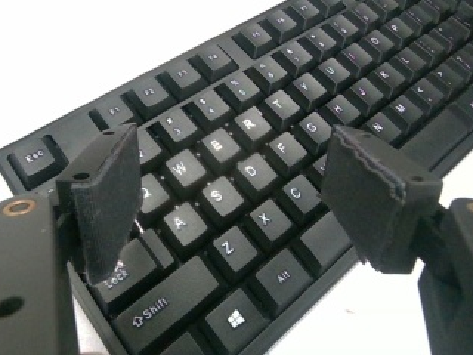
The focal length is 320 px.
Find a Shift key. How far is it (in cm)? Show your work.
Pixel: (151, 321)
Edges: (152, 288), (181, 326)
Span in the image = sqrt((181 - 152)**2 + (326 - 288)**2) = 48 px
Actual span ~ 1.7 cm
Depth = focal length * actual span / span in the image = 320 * 1.7 / 48 = 11.3 cm
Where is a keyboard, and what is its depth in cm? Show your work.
Pixel: (401, 70)
Edges: (229, 31), (351, 263)
Span in the image = sqrt((351 - 229)**2 + (263 - 31)**2) = 262 px
Actual span ~ 13.0 cm
Depth = focal length * actual span / span in the image = 320 * 13.0 / 262 = 15.9 cm
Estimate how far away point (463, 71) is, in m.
0.173
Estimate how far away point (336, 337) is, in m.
0.129
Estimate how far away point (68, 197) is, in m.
0.075
